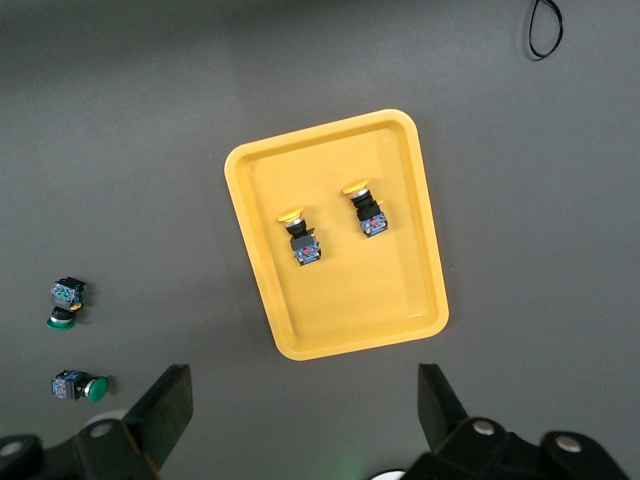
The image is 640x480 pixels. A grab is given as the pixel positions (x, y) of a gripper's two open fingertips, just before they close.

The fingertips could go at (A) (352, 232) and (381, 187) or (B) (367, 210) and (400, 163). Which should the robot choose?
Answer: A

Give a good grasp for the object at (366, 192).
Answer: [[349, 214], [383, 198]]

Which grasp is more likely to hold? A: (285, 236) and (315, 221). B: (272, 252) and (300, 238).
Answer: A

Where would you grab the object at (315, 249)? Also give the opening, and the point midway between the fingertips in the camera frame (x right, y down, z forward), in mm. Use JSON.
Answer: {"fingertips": [[285, 240], [320, 226]], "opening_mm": 56, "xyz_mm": [-29, -11, 567]}

